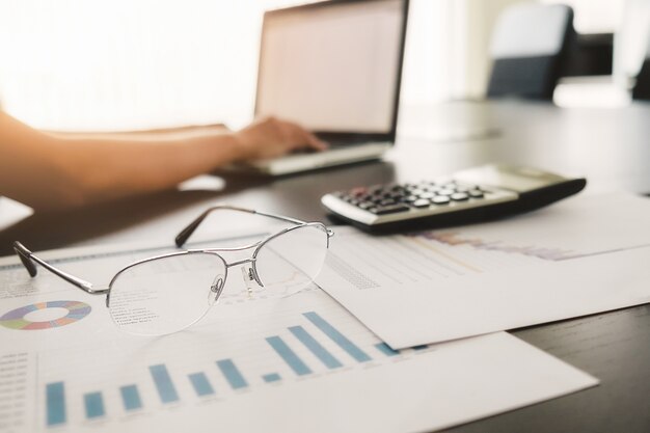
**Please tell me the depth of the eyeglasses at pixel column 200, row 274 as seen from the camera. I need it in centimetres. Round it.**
Somewhere near 50 centimetres.

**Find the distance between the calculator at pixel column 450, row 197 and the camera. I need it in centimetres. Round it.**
The calculator at pixel column 450, row 197 sits about 61 centimetres away.

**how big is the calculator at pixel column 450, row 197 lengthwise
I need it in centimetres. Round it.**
Roughly 17 centimetres.

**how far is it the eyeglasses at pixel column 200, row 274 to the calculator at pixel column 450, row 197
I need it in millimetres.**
~191 millimetres

